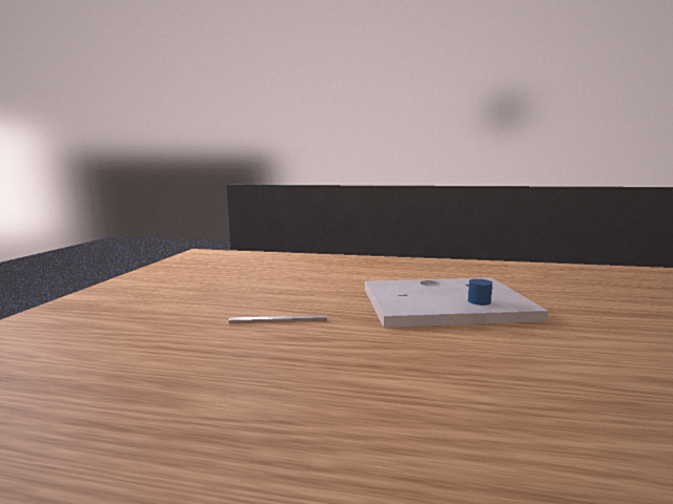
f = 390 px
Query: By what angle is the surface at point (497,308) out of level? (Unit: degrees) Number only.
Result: 2
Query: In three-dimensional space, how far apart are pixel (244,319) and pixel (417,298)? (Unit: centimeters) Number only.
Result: 23
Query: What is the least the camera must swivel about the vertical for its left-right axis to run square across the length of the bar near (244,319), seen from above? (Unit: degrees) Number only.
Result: 87
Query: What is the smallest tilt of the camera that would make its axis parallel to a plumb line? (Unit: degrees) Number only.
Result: 78
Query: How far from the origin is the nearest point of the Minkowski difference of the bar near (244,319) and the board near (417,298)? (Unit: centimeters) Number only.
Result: 7
